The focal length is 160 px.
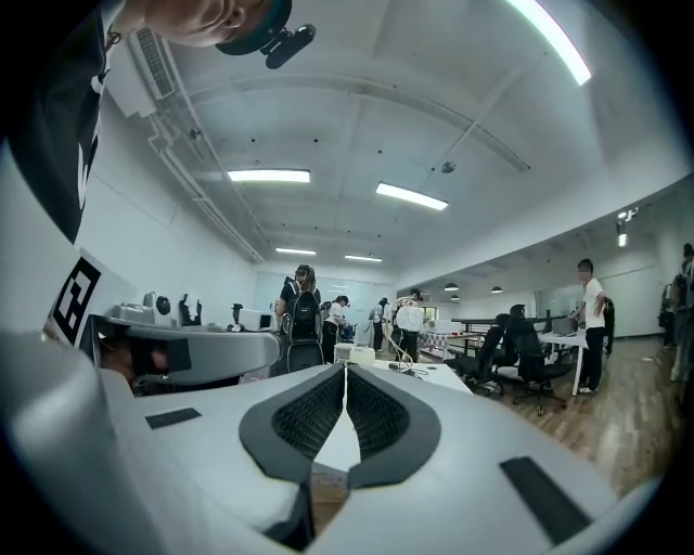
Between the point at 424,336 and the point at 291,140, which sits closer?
the point at 291,140

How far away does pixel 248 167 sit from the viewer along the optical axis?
252.7 centimetres

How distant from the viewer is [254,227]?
445.7 cm

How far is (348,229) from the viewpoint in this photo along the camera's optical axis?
4916mm

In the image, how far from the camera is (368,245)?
5.851 m

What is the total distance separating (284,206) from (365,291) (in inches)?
156.23

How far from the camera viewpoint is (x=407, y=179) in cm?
277.6

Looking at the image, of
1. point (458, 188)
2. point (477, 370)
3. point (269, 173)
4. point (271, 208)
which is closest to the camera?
point (477, 370)

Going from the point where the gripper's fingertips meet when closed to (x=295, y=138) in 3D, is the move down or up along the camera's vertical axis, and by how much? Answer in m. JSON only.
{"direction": "up", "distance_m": 2.319}

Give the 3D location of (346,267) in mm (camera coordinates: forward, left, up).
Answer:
(6106, 34, 527)

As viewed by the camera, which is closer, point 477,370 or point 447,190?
point 477,370

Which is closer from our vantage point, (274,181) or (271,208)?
(274,181)

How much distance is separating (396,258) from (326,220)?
327.4 centimetres

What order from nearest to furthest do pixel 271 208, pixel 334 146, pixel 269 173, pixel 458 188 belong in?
pixel 269 173 < pixel 334 146 < pixel 458 188 < pixel 271 208

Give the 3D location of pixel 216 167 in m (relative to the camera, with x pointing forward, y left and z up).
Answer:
(2.210, 2.474, 2.154)

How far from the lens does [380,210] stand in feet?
12.783

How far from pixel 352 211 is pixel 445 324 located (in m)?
3.358

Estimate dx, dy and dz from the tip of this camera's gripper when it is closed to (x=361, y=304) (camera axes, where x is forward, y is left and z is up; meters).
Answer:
(5.905, -0.538, -0.798)

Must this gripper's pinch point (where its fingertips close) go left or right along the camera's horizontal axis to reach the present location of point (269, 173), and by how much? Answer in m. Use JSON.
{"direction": "left", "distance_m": 1.042}

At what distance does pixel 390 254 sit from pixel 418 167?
404.2 cm

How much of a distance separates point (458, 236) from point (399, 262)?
9.881 ft

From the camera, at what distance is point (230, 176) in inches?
70.03

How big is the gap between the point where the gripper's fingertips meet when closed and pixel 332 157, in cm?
322.2

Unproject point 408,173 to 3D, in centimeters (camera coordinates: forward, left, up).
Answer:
(264.2, -114.4, 201.9)

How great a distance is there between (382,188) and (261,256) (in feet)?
16.046

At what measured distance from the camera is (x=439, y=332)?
262.3 cm

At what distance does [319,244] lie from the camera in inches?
229.03
